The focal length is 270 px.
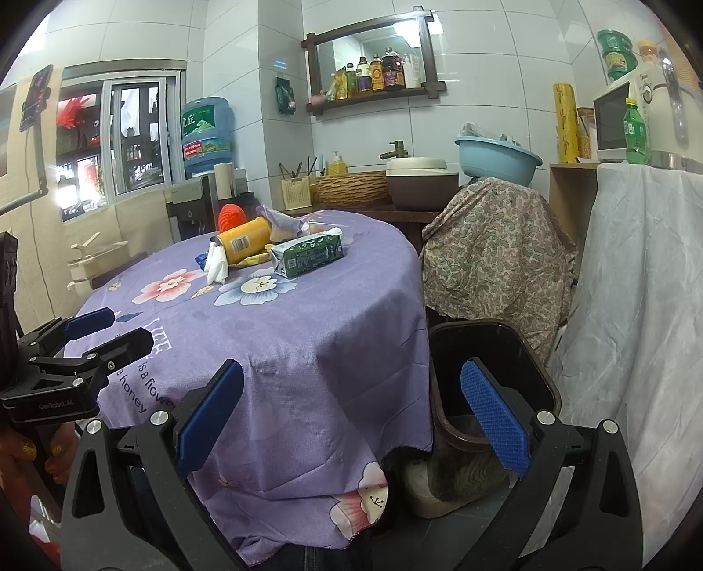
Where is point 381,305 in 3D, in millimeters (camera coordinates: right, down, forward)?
(36, 27, 331)

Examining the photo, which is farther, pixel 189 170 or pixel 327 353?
pixel 189 170

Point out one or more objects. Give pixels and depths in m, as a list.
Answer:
- black trash bin (534, 360): 0.392 m

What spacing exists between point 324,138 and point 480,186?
0.998 meters

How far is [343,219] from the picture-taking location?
2.257 ft

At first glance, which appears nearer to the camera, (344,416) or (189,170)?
(344,416)

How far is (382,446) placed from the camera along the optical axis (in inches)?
14.94

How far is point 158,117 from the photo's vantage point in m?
0.993

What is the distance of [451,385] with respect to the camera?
0.588 metres

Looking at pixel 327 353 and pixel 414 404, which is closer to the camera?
pixel 327 353

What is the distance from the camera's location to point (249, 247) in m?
0.497

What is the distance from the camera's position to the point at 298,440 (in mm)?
236

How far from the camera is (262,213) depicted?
508mm

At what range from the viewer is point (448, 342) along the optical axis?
1.792 feet

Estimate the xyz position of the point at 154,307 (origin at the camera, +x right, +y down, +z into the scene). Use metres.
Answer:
(-0.321, 0.039, 0.356)

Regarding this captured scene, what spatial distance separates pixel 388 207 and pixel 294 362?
2.887 ft

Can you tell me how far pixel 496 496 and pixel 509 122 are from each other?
1.446 metres

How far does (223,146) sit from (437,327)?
125.3 cm
